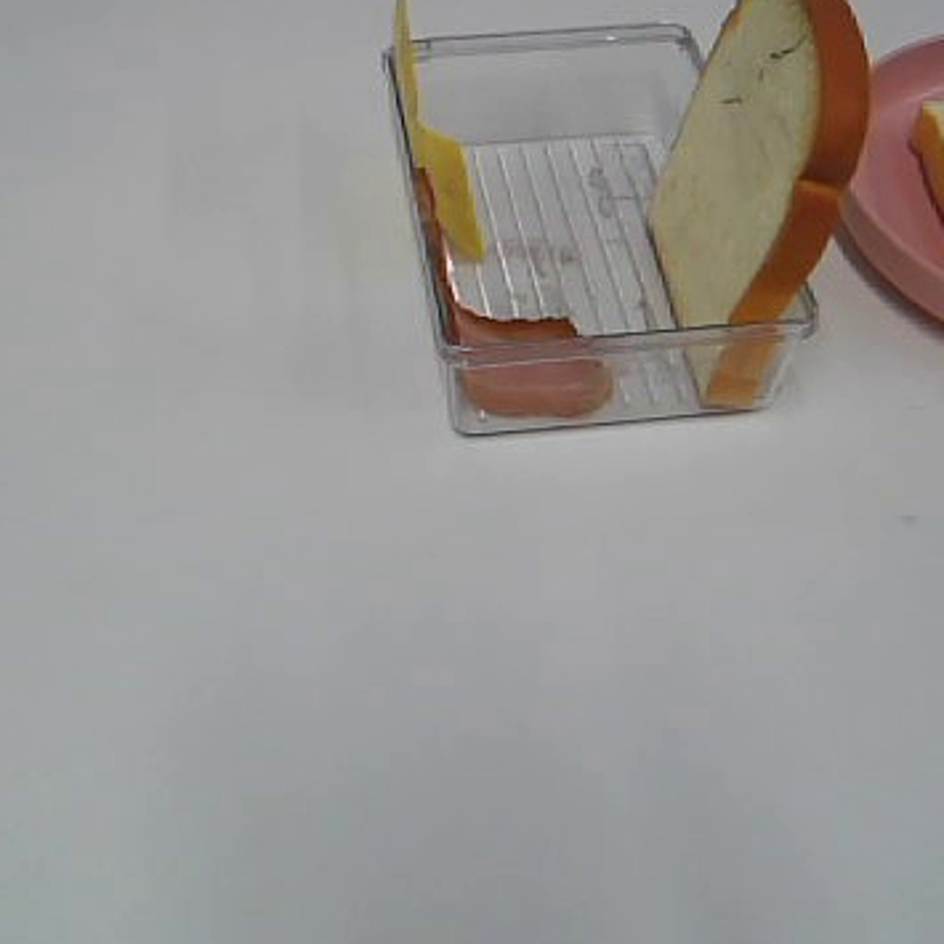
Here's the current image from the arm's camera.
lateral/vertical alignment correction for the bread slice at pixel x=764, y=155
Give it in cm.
11.1 to the right and 1.0 up
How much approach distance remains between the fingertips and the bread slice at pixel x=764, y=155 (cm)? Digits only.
34.9
